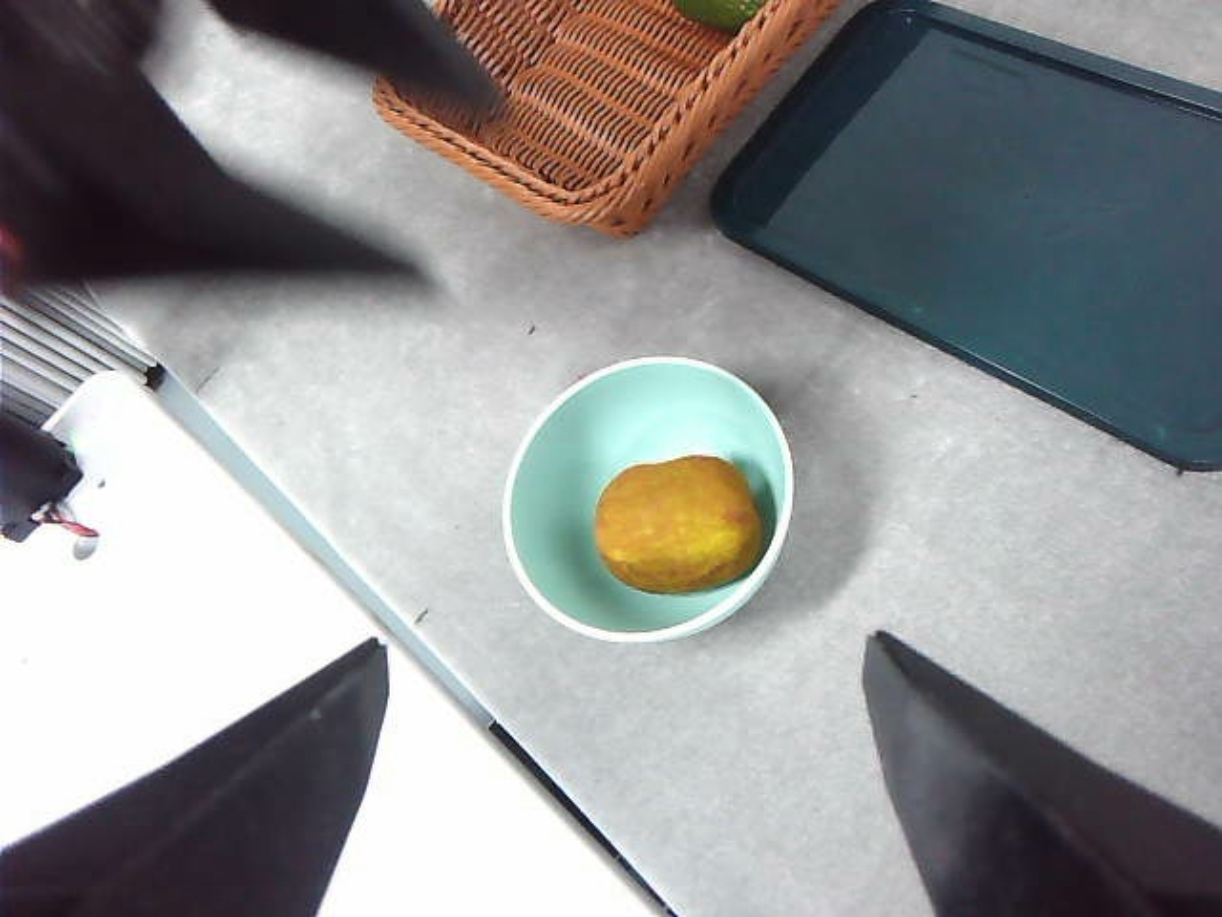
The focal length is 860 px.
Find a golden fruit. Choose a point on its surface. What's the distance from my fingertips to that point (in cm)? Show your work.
Where the fingertips would meet: pixel (633, 662), depth ≈ 12.3 cm
Golden fruit: pixel (676, 526), depth ≈ 34.1 cm
Forward = object depth - fingertip depth = 34.1 - 12.3 = 21.8 cm
Right of the fingertips ≈ 1.9 cm
Down from the fingertips ≈ -0.2 cm
Distance = √(forward² + right² + down²) = √(21.8² + 1.9² + (-0.2)²) = 21.9 cm
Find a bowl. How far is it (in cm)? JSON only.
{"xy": [556, 478], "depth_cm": 37.7}
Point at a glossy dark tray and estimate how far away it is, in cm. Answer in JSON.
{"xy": [1011, 211], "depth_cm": 39.2}
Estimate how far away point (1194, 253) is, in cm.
35.9
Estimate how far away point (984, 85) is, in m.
0.421
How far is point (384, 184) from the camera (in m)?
0.532
